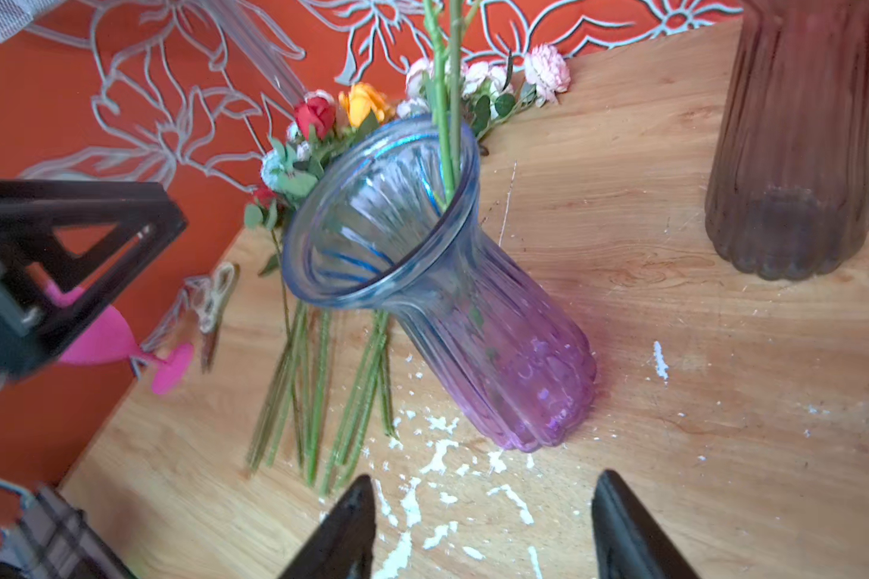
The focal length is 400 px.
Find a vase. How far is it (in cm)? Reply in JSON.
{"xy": [415, 268], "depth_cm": 14.5}
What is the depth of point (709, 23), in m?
0.515
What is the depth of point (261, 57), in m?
0.800
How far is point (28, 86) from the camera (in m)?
0.548
